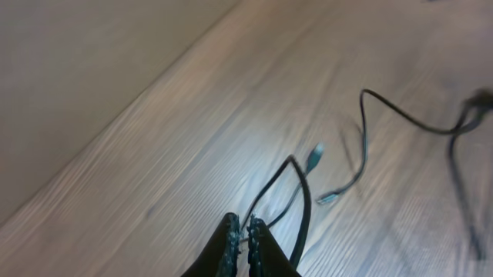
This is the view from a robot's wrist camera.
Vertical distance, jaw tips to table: 28.0 centimetres
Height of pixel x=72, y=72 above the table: 11.5 centimetres
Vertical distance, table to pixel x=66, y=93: 9.6 centimetres
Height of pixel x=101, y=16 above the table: 15.0 centimetres
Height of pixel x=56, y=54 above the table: 14.6 centimetres
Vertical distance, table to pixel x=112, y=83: 5.6 centimetres
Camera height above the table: 38.1 centimetres
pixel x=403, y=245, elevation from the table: 0.0 centimetres
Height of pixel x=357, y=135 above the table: 0.0 centimetres
